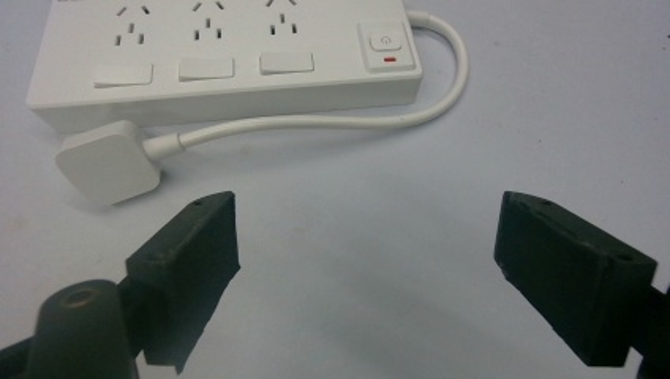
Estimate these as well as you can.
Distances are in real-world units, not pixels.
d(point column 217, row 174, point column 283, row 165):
37 mm.
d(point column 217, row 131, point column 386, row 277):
114 mm.
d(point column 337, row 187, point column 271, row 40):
95 mm.
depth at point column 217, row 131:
176 mm.
